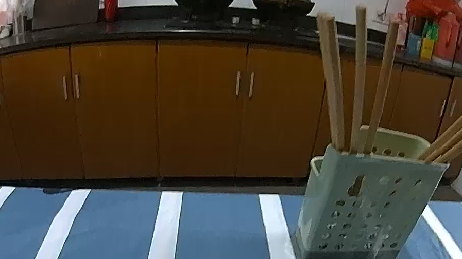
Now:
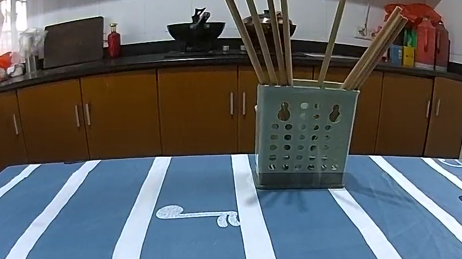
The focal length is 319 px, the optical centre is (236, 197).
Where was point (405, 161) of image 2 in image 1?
[450, 210]
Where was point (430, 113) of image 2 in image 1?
[444, 113]
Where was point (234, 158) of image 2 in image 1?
[262, 202]
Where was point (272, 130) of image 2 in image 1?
[335, 207]
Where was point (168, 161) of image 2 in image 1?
[180, 199]
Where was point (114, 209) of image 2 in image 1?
out of view
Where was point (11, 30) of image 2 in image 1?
out of view
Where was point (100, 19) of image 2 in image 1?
out of view
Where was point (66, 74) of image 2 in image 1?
[55, 41]
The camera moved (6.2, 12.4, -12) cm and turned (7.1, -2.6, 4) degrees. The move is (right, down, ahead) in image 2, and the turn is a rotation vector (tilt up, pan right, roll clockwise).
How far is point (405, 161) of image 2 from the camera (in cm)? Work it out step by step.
Same point in image 1: (450, 210)
Lens distortion: too large to triangulate
Estimated depth ≈ 56.0 cm
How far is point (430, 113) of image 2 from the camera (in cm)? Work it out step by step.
Same point in image 1: (444, 113)
Lens distortion: too large to triangulate
Estimated depth ≈ 163.1 cm
